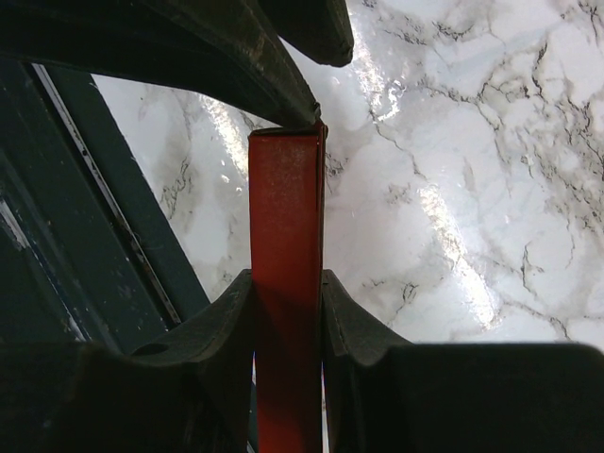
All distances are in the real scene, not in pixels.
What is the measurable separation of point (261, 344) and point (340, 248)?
0.371ft

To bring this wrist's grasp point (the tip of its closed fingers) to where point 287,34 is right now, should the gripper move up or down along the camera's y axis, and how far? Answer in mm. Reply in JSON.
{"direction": "up", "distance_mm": 68}

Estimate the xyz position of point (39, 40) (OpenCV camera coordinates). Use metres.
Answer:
(-0.054, -0.038, 0.074)

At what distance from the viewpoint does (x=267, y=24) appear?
0.07 meters

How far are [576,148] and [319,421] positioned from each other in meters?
0.20

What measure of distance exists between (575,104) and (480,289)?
116 millimetres

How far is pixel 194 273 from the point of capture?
24.9 centimetres

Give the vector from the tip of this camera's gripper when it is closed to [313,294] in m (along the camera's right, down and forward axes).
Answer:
(0.009, 0.002, -0.026)

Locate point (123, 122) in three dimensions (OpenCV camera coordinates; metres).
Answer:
(-0.116, -0.068, 0.235)

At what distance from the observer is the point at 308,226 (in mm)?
118

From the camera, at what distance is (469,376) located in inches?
1.25

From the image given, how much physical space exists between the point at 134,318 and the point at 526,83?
288 mm

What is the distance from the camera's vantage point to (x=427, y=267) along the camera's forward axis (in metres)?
0.23

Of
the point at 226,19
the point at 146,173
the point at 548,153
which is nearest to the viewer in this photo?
the point at 226,19

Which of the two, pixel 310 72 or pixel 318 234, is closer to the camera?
pixel 318 234

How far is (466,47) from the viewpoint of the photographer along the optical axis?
0.20 metres

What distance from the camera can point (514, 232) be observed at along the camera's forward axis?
0.22 meters

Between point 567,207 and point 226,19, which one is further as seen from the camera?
point 567,207

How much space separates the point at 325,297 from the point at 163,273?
0.17 metres

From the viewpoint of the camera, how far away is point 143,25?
0.07 metres

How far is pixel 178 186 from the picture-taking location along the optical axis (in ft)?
0.78

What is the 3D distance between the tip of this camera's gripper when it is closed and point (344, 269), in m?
0.09

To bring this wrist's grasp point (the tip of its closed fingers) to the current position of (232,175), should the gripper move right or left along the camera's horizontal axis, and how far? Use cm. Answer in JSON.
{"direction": "left", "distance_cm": 3.9}

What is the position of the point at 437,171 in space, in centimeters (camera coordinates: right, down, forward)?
(7.8, -3.3, 21.7)

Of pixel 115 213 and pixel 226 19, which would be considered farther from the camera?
pixel 115 213

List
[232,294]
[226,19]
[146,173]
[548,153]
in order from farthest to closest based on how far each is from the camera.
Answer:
[146,173] > [548,153] > [232,294] > [226,19]
